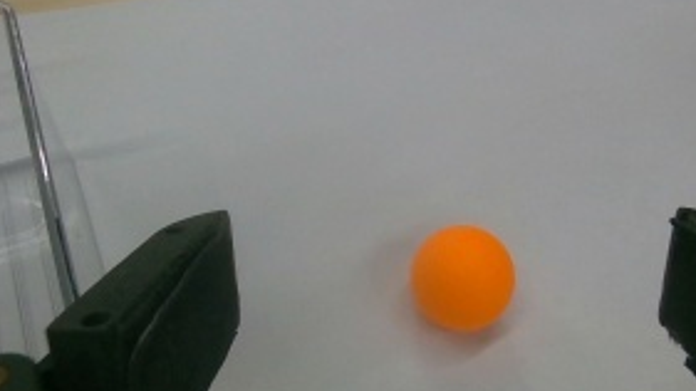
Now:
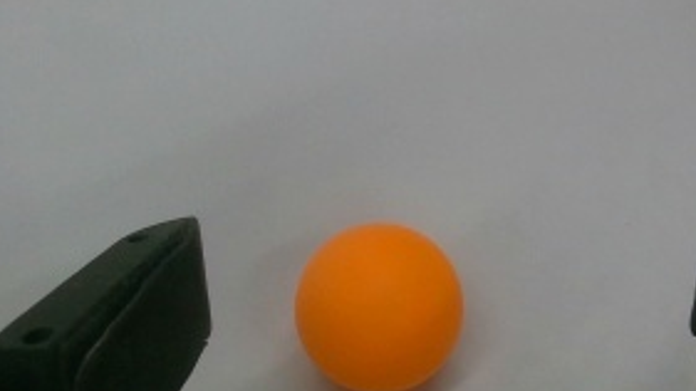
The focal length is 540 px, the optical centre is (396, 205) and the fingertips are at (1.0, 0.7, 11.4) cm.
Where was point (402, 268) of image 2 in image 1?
[478, 252]
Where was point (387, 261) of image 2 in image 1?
[469, 248]
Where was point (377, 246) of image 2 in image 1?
[462, 239]
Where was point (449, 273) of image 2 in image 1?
[506, 258]
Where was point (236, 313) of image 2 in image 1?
[361, 282]
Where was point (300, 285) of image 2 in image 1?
[413, 263]
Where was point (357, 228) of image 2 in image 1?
[448, 229]
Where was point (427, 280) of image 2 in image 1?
[491, 262]
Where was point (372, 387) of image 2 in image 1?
[456, 326]
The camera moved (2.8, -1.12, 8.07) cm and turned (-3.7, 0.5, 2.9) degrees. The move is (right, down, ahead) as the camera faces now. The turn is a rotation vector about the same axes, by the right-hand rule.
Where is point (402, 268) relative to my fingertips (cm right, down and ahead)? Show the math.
In image 1: (478, 252)
Lens distortion: small
Corrected for the turn = (478, 252) rotated by (3.7, -0.5, -2.9) degrees = (474, 213)
Parallax in x = 474 - 402 = 72 px
Pixels from centre = 474 - 396 = 78 px
Depth = (focal length * move right - pixels from centre * move ahead) / parallax = (540 * 2.8 - 78 * 8.07) / 72 = (1512 - 629.46) / 72 = 882.54 / 72 = 12.3 cm
Right of the camera = (x - centre x) * depth / focal length = (402 - 396) * 12.3 / 540 = 0.1 cm
Down from the camera = (y - centre y) * depth / focal length = (268 - 205) * 12.3 / 540 = 1.4 cm
Offset = (right, down, depth) - fingertips = (0.1, 1.4, 12.3) - (1.0, 0.7, 11.4) = (-0.9, 0.7, 0.9) cm
Would the fingertips close on that exact spot? maybe
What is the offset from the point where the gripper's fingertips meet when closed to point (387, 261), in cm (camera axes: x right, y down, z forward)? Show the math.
In image 1: (469, 248)
Lens distortion: small
Corrected for the turn = (469, 248) rotated by (3.7, -0.5, -2.9) degrees = (465, 209)
Parallax in x = 465 - 387 = 78 px
Pixels from centre = 465 - 396 = 69 px
Depth = (focal length * move right - pixels from centre * move ahead) / parallax = (540 * 2.8 - 69 * 8.07) / 78 = (1512 - 556.83) / 78 = 955.17 / 78 = 12.2 cm
Right of the camera = (x - centre x) * depth / focal length = (387 - 396) * 12.2 / 540 = -0.2 cm
Down from the camera = (y - centre y) * depth / focal length = (261 - 205) * 12.2 / 540 = 1.3 cm
Offset = (right, down, depth) - fingertips = (-0.2, 1.3, 12.2) - (1.0, 0.7, 11.4) = (-1.2, 0.6, 0.8) cm
Would the fingertips close on that exact spot? maybe
